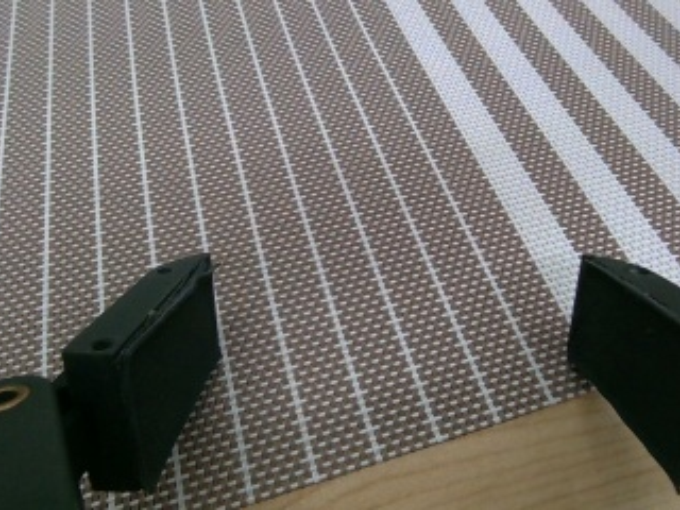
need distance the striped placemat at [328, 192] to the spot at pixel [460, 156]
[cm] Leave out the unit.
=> 3.9
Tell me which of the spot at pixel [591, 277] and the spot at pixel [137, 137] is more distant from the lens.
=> spot at pixel [137, 137]
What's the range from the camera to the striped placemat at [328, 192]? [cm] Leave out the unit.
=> 12.4
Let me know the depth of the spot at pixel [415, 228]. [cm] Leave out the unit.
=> 11.8
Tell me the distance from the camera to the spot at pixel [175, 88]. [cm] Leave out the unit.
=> 14.5
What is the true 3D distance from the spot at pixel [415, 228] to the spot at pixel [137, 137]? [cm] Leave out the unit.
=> 8.5
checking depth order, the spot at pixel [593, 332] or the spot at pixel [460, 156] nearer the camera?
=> spot at pixel [593, 332]
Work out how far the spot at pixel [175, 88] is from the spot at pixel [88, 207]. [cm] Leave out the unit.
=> 4.7
